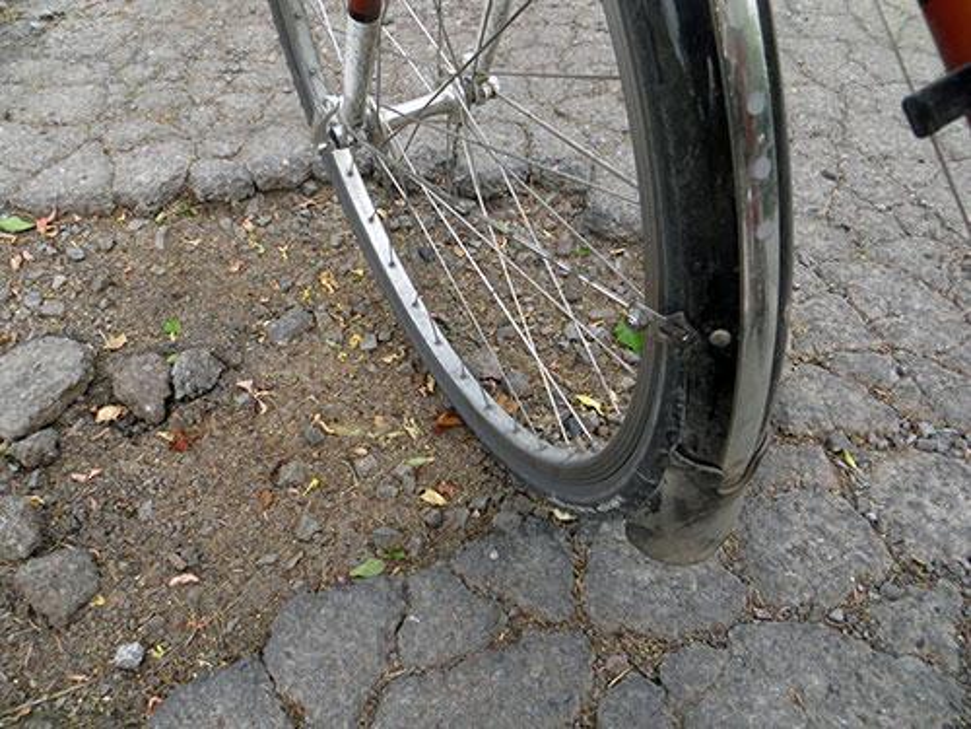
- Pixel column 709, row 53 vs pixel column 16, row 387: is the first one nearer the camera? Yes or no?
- yes
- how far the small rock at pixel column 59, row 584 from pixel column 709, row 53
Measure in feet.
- 2.7 feet
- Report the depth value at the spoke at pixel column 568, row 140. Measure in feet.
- 4.2 feet
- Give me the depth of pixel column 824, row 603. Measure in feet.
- 4.2 feet
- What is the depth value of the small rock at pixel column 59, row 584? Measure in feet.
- 4.2 feet
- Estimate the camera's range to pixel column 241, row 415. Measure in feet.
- 4.8 feet
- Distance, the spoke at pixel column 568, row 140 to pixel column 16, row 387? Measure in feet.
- 2.2 feet
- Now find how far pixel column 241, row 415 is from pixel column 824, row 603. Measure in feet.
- 2.2 feet
